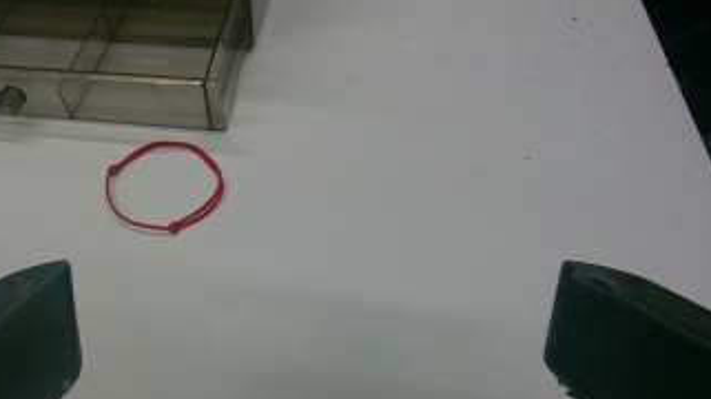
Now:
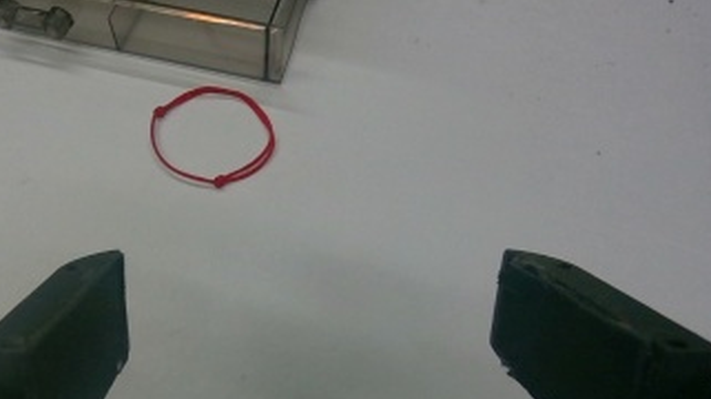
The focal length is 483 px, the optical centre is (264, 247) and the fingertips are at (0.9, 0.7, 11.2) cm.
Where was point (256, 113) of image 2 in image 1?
[204, 161]
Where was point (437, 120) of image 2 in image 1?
[376, 148]
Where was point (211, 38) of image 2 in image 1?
[157, 97]
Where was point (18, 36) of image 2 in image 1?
out of view
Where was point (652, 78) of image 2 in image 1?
[568, 87]
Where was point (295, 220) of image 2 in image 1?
[249, 256]
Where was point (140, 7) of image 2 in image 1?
[89, 78]
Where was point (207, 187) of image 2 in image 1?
[162, 234]
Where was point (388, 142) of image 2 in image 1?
[332, 173]
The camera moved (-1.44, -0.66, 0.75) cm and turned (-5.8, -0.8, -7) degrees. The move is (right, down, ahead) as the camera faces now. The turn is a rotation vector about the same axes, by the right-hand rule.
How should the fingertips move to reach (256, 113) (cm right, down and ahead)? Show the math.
Match in image 1: (204, 161)
Lens distortion: small
With the camera's turn undone = (204, 161) rotated by (5.8, 0.8, 7) degrees = (224, 103)
Parallax in x = 224 - 256 = -32 px
Pixels from centre = 224 - 264 = -40 px
Depth = (focal length * move right - pixels from centre * move ahead) / parallax = (483 * (-1.44) - (-40) * 0.75) / (-32) = (-695.52 - (-30)) / (-32) = -665.52 / (-32) = 20.8 cm
Right of the camera = (x - centre x) * depth / focal length = (256 - 264) * 20.8 / 483 = -0.3 cm
Down from the camera = (y - centre y) * depth / focal length = (113 - 247) * 20.8 / 483 = -5.8 cm
From the fingertips = (right, down, depth) - fingertips = (-0.3, -5.8, 20.8) - (0.9, 0.7, 11.2) = (-1.2, -6.5, 9.6) cm
Between the fingers? no
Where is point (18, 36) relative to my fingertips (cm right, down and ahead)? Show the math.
Match in image 1: out of view, so can't triangulate
Depth by eye: about 23.1 cm
Right of the camera: about -11.9 cm
Down from the camera: about -10.2 cm
From the fingertips = (right, down, depth) - fingertips = (-11.9, -10.2, 23.1) - (0.9, 0.7, 11.2) = (-12.8, -10.9, 11.9) cm
Between the fingers? no
